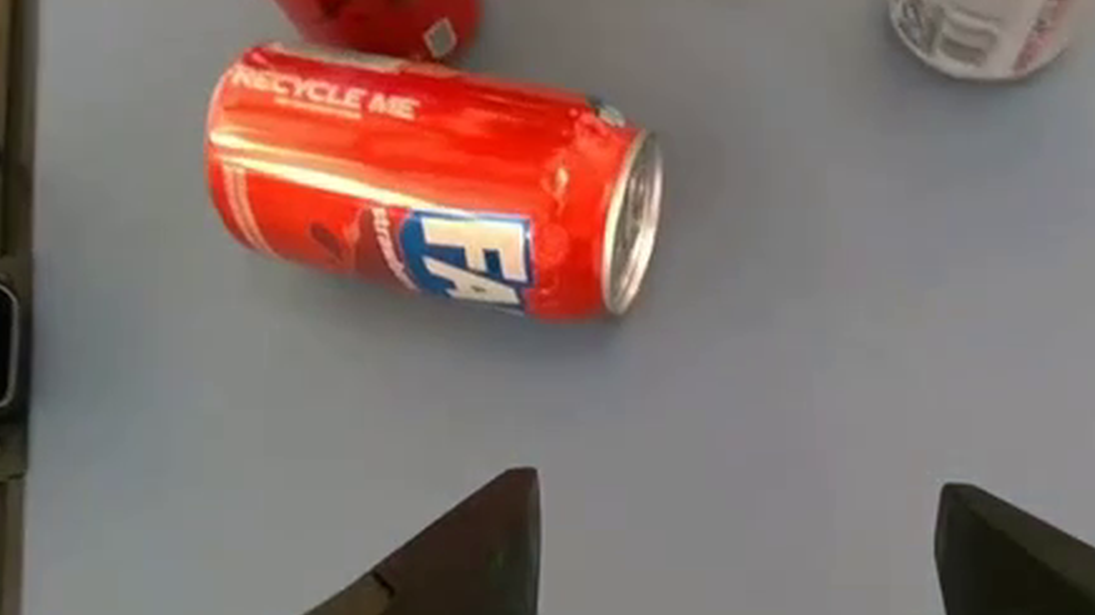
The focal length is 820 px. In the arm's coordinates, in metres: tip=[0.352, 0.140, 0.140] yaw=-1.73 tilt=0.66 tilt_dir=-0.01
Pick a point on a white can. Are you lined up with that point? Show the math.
White can: at (990, 1)
Spot straight below the gripper: (761, 579)
Offset right in the picture ≈ 0.076 m
Offset up in the picture ≈ 0.170 m
Picture right, in the arm's axes = (cos(yaw), sin(yaw)) = (cos(-1.73), sin(-1.73)) = (-0.159, -0.987)
Picture up, in the arm's axes = (-sin(yaw), cos(yaw)) = (0.987, -0.159)
Move = offset right × picture right + offset up × picture up = 0.076 × (-0.159, -0.987) + 0.170 × (0.987, -0.159) = (0.156, -0.102) m
New position = tip + move = (0.352, 0.140) + (0.156, -0.102) = (0.508, 0.038) m
Length of the move = √(0.156² + (-0.102)²) = 0.186 m
Lined up (within 0.02 m)? 0.186 ≥ 0.02, so no
